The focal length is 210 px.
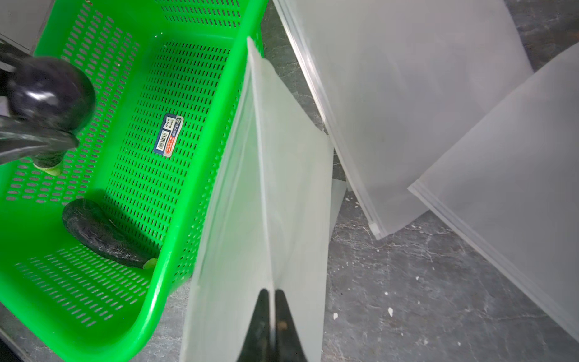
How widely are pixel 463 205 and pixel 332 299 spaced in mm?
138

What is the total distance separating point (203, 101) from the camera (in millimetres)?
269

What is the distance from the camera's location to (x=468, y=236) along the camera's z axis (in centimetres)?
17.5

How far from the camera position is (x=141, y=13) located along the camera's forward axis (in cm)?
27.6

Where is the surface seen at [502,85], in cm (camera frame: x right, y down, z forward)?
(17.3, -7.3, 18.3)

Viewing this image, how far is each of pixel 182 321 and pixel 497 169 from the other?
340 mm

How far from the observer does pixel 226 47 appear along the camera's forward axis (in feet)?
0.903

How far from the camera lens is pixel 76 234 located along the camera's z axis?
0.779 ft

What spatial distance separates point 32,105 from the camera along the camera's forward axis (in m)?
0.126

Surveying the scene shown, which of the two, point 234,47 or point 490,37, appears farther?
point 490,37

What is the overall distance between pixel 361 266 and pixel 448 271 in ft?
0.240

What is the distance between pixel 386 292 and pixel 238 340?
16.0cm

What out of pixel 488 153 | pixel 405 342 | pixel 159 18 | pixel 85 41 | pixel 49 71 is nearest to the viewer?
pixel 49 71

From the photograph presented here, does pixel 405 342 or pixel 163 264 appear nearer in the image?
pixel 163 264

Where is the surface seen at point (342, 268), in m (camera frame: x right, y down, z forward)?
(0.052, 0.082, 0.216)

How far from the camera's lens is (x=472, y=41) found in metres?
0.180

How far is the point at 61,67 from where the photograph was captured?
0.136m
